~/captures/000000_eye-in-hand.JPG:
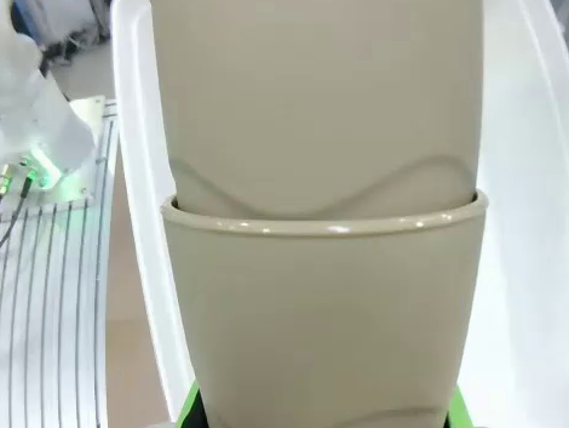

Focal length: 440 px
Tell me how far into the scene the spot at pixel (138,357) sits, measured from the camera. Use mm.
415 millimeters
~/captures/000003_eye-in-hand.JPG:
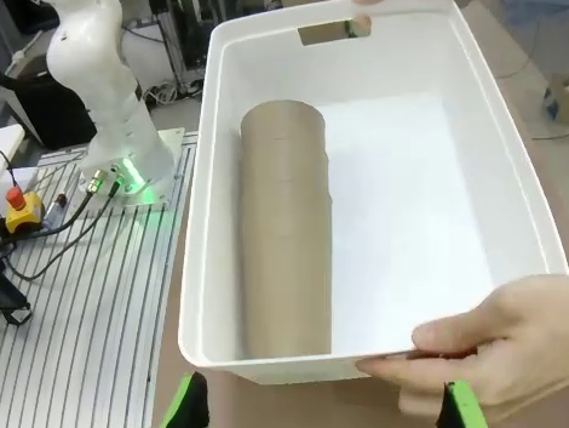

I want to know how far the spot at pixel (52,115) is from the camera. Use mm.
2052 millimeters
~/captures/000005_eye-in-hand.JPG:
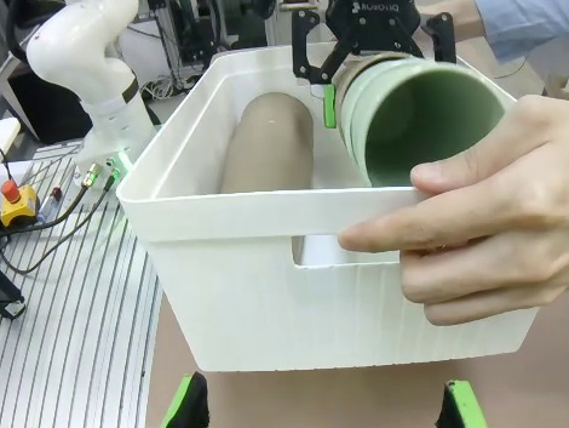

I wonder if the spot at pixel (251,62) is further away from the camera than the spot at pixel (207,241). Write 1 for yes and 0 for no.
1
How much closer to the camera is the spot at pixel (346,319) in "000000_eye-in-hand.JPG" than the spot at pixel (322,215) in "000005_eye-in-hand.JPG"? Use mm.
149 millimeters
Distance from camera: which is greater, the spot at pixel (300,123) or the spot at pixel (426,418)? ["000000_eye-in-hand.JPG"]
the spot at pixel (426,418)
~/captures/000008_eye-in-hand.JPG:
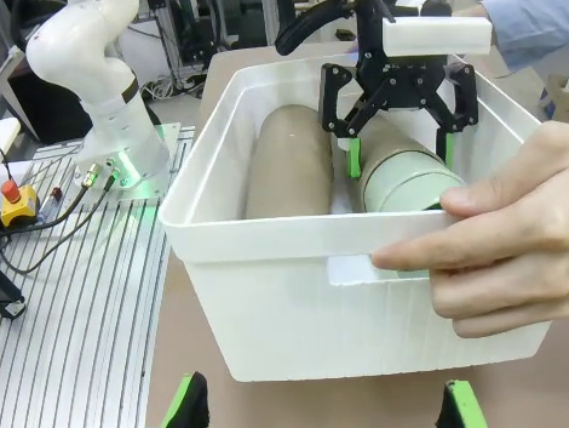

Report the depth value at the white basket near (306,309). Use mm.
270 millimeters
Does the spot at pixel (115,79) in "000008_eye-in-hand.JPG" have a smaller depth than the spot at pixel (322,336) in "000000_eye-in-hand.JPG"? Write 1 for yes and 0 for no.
0
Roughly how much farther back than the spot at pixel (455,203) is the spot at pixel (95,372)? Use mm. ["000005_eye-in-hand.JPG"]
473 millimeters
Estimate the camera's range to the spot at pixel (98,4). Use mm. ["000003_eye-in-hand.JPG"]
645 millimeters
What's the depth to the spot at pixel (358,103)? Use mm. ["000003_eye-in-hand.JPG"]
478 millimeters
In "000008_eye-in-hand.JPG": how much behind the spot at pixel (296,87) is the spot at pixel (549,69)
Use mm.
1834 millimeters
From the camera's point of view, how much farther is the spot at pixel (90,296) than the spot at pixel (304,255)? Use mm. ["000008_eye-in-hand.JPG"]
482 millimeters
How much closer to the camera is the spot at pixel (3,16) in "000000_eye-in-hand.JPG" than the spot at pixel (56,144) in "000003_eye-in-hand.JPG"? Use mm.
1776 millimeters
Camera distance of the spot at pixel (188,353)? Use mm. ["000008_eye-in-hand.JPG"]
496 millimeters
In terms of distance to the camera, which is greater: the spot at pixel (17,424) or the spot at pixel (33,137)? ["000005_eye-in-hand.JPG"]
the spot at pixel (33,137)
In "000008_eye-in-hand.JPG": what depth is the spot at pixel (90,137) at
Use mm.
845 millimeters
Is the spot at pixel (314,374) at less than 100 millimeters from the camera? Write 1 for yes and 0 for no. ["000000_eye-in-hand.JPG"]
1
